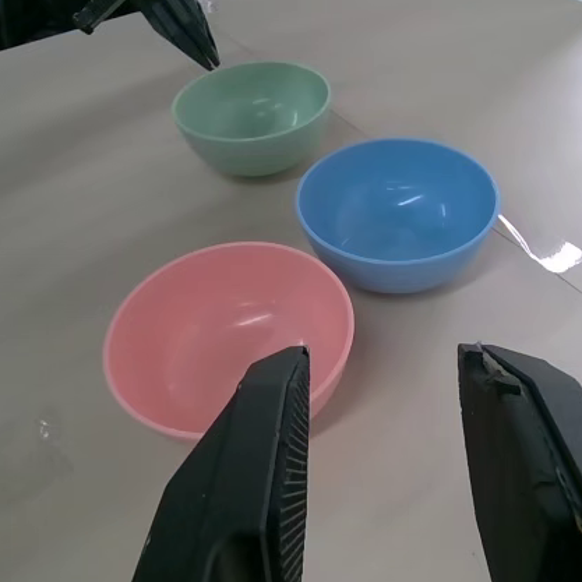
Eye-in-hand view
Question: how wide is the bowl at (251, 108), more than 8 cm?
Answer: yes

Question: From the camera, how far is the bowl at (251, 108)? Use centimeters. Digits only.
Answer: 50.2

